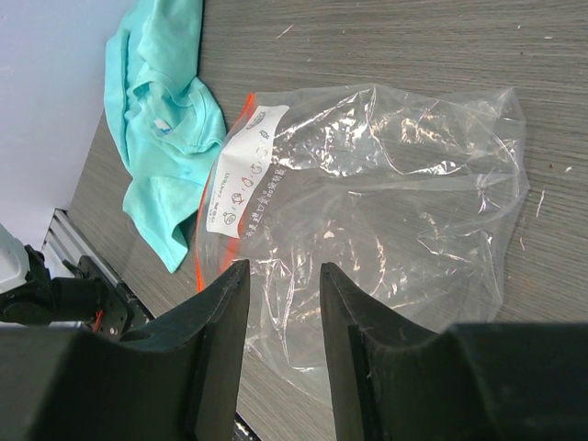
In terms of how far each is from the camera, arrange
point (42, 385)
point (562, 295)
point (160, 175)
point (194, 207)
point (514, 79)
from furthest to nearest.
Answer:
point (160, 175) → point (194, 207) → point (514, 79) → point (562, 295) → point (42, 385)

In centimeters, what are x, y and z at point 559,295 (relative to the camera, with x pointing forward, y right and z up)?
(20.5, 15.5, -4.1)

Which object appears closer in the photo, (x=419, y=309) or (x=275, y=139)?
(x=419, y=309)

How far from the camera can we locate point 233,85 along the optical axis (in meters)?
0.438

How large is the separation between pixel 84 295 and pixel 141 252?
103 mm

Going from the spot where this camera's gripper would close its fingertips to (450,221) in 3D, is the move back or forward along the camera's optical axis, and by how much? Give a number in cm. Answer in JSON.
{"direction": "forward", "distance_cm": 10.1}

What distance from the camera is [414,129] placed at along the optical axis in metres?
0.276

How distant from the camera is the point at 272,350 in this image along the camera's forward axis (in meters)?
0.327

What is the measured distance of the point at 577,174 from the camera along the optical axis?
210mm

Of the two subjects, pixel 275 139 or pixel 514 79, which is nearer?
pixel 514 79

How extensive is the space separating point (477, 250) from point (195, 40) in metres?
0.452

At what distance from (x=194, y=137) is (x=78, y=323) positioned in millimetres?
326

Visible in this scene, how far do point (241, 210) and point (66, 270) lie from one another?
0.520 m

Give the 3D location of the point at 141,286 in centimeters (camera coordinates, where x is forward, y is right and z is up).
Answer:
(48.6, -19.9, -8.3)

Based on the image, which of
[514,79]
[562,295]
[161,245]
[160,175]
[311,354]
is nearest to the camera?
[562,295]

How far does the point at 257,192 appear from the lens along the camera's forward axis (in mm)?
304

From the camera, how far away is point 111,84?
0.653 meters

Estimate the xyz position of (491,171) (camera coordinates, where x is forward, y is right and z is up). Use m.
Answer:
(0.238, 0.134, 0.035)

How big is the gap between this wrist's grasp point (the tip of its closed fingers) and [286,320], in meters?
0.183

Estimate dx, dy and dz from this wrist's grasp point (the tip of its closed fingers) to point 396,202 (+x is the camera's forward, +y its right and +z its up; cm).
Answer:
(12.9, 8.5, 3.5)

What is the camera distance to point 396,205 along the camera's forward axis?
27.8 centimetres

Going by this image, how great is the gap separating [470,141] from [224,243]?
0.202m

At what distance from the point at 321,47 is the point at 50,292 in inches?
17.76

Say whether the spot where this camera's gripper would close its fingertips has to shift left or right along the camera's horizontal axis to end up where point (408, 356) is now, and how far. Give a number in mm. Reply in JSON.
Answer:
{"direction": "right", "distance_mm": 17}

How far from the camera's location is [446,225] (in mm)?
252

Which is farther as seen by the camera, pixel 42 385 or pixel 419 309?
pixel 419 309

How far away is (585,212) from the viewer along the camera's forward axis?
0.672ft
